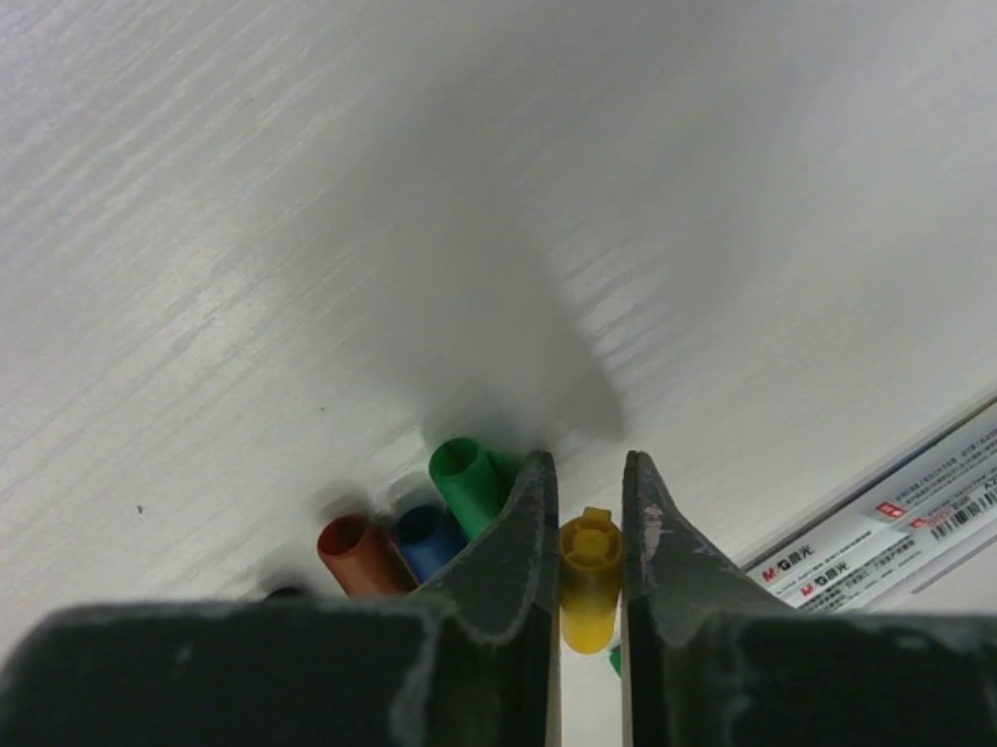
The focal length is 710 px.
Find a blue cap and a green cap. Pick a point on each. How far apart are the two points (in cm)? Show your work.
Blue cap: pixel (424, 541), depth ≈ 13.9 cm
Green cap: pixel (469, 477), depth ≈ 13.2 cm
Offset in the image plane ≈ 1.7 cm
Depth offset = 13.9 - 13.2 = 0.7 cm
Total distance = √(offset in the image plane² + depth offset²) = √(1.7² + 0.7²) = 1.8 cm
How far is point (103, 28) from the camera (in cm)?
8.3
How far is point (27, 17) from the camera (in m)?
0.080
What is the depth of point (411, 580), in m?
0.148
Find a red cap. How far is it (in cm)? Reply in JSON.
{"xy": [354, 554], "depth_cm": 13.6}
